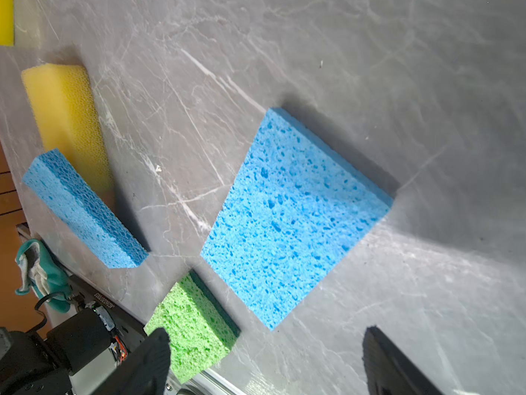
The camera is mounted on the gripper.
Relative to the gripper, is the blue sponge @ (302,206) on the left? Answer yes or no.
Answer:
no
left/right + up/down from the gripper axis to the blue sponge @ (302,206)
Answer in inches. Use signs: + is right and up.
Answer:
0.9, 0.8
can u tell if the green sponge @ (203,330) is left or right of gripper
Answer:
left
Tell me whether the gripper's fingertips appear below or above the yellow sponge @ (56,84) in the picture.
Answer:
below
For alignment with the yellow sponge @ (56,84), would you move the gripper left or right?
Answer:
left
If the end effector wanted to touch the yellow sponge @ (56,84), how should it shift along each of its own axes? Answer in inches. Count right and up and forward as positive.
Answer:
-6.9, 2.8, 6.7
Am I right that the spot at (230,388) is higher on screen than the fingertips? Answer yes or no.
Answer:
no
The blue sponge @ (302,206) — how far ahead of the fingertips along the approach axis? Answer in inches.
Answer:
2.3
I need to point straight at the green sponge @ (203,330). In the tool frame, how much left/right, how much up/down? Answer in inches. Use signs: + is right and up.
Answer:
-2.0, -4.1
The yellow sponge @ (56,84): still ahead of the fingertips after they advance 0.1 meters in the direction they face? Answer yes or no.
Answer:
yes
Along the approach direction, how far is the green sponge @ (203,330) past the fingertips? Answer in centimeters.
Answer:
8.2
